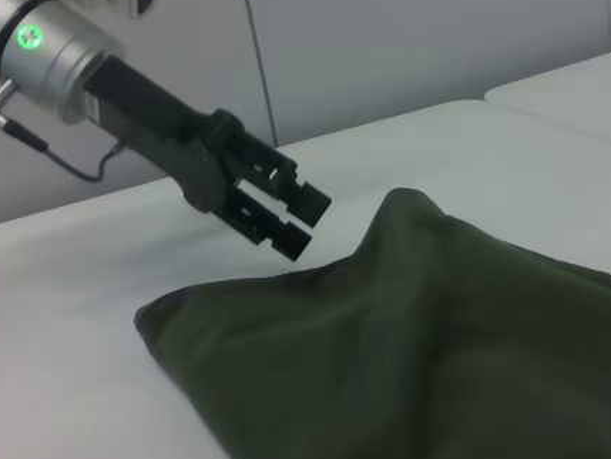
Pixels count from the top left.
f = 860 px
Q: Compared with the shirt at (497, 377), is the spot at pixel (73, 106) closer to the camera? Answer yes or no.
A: no
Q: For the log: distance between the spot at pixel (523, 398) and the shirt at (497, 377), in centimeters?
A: 2.0 centimeters
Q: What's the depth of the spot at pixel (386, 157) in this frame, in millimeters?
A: 721 millimeters
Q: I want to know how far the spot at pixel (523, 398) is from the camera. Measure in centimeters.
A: 37.7 centimeters
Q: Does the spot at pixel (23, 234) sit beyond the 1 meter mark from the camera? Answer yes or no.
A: no
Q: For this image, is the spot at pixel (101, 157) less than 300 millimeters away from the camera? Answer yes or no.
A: no
